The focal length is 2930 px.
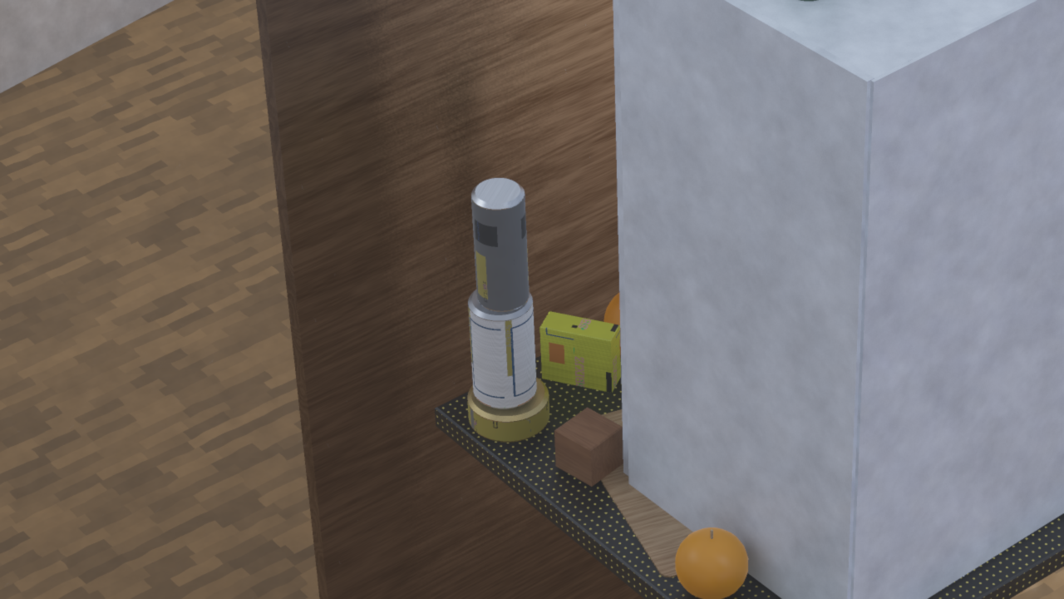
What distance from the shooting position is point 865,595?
2751 mm

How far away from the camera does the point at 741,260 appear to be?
265.1 centimetres

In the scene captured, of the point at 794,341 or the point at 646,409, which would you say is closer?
the point at 794,341

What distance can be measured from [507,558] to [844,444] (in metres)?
1.114

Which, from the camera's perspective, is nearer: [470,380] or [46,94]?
[470,380]

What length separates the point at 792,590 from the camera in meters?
2.811

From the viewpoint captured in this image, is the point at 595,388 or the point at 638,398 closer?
the point at 638,398

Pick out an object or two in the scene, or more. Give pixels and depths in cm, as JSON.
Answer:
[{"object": "cube", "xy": [588, 447], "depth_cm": 294.9}, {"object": "box", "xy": [580, 352], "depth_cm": 308.3}]

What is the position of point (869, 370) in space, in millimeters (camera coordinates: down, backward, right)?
(63, -2586, 299)

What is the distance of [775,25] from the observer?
97.42 inches

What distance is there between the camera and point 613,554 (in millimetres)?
2898

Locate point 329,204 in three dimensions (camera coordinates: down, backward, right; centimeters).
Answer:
(-10.4, -321.0, -22.2)

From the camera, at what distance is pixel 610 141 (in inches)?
135.65

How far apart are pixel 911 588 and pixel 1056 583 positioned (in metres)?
1.412

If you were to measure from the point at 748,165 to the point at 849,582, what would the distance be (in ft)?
1.388

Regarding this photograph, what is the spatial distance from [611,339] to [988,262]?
549 millimetres

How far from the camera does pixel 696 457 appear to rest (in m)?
2.853

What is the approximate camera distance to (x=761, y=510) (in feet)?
9.175
